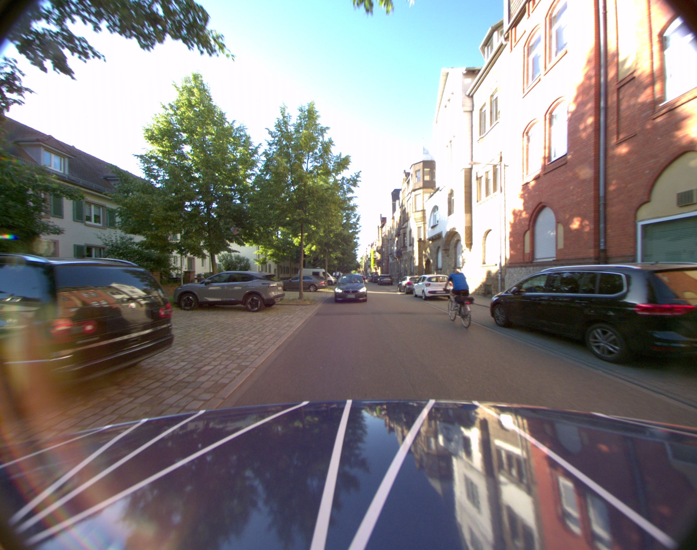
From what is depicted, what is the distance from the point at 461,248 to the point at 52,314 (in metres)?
19.6

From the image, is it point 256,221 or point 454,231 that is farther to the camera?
point 454,231

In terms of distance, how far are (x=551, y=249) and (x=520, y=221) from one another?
2.03 meters

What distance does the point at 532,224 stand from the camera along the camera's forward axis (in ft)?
34.1

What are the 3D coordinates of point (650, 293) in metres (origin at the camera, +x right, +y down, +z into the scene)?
(4.48, 0.24, 3.65)

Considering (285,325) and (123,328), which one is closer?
(123,328)

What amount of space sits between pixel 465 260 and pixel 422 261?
12372 mm

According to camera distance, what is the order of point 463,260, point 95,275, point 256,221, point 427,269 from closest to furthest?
point 95,275 → point 256,221 → point 463,260 → point 427,269

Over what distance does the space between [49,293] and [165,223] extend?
1118cm

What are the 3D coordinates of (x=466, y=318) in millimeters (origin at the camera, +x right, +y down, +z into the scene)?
(3111, 1086, 6533)

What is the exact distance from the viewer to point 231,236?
54.0 ft

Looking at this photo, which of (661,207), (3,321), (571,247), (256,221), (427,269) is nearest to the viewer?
(3,321)

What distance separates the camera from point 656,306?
3533mm

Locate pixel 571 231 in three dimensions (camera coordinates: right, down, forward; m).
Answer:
(7.66, -1.61, 8.46)

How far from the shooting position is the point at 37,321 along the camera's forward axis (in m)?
2.40

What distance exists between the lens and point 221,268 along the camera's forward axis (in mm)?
32946

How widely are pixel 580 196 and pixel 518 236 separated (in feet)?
10.3

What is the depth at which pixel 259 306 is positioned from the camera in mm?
9603

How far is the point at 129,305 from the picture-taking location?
327cm

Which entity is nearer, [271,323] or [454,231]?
[271,323]

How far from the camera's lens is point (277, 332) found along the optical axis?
7.00 metres

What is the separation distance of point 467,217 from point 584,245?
28.2 ft

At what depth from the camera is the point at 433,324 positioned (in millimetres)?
8040
